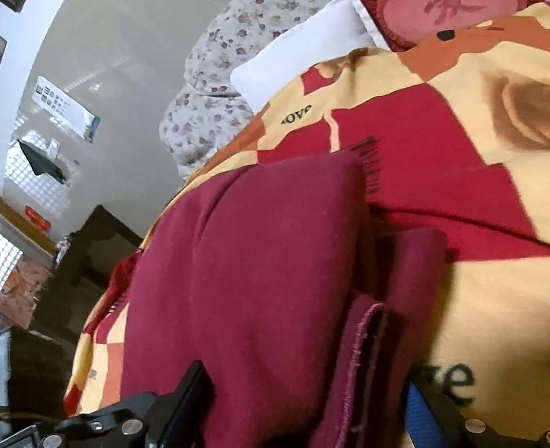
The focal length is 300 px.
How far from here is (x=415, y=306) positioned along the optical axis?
9.7 cm

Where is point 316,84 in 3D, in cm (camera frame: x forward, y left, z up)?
(42.2, -5.8, 21.7)

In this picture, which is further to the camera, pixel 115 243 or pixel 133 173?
pixel 115 243

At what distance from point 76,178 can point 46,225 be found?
2.504 feet

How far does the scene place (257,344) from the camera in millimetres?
96

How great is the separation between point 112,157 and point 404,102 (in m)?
1.60

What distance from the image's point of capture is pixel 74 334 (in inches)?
51.94

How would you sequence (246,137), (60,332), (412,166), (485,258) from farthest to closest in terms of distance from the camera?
(60,332) → (246,137) → (412,166) → (485,258)

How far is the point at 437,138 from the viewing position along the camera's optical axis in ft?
0.70

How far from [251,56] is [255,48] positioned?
2.8 centimetres

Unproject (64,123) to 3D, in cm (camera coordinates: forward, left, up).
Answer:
(132.7, 117.7, 63.5)

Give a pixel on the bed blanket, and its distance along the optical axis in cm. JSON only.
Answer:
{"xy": [514, 254], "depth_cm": 9.8}

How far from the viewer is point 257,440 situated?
0.241 feet

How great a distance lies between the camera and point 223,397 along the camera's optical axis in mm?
88

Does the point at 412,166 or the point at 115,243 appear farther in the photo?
the point at 115,243

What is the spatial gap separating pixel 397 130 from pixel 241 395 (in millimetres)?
261

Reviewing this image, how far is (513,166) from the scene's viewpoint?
118 millimetres

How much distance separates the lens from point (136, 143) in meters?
1.40
